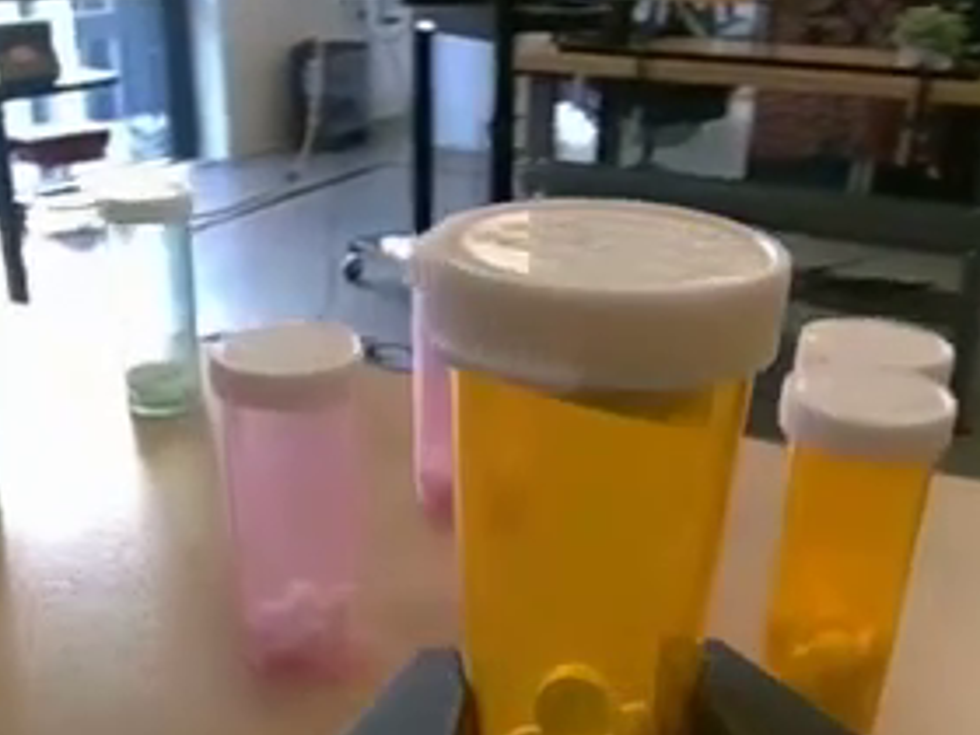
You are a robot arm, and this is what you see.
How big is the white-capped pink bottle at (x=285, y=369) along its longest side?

65 mm

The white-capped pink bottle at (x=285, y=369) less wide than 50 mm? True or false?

True

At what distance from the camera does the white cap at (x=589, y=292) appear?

76 mm

